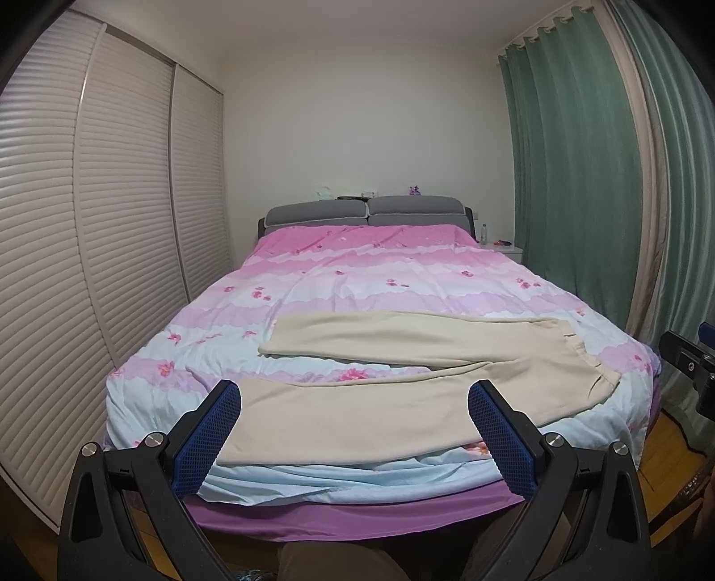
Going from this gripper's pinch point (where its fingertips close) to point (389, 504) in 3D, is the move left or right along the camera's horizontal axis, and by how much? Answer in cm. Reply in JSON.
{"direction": "right", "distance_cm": 5.6}

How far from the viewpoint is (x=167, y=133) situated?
4.497 ft

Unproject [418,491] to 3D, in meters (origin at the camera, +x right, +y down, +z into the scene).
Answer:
(0.103, 0.298, 0.357)

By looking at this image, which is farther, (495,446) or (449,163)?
(449,163)

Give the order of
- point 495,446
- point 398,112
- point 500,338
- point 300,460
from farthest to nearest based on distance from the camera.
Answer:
point 398,112 > point 500,338 > point 300,460 > point 495,446

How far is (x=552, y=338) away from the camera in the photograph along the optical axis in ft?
2.21

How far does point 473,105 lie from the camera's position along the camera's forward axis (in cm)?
208.0

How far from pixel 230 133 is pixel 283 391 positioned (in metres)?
2.81

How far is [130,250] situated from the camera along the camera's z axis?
3.890 ft

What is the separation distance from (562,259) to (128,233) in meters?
3.08

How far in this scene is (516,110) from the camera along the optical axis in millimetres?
1845

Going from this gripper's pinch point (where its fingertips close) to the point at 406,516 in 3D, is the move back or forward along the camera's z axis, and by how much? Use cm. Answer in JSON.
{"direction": "forward", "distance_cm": 19.8}

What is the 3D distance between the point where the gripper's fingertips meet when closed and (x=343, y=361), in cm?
58.0

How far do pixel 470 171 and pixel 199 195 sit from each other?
256.2 cm

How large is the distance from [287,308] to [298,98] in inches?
95.03

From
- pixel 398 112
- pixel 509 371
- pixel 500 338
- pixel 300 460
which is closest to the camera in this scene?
pixel 300 460

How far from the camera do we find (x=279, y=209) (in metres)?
2.34

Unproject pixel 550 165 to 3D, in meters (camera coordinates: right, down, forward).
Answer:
(1.652, -1.162, 1.656)

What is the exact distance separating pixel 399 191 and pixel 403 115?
0.80 metres

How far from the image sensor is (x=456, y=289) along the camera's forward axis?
3.349 feet

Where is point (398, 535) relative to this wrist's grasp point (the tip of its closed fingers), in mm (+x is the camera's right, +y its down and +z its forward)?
(69, 319, 175)

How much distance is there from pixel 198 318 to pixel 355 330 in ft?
2.08

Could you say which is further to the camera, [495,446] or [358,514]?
[358,514]

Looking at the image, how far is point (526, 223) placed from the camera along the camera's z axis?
222.0cm

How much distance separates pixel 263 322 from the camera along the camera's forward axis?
2.925 feet

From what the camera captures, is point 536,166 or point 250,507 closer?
point 250,507

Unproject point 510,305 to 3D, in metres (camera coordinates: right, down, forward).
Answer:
(0.566, 0.005, 0.880)
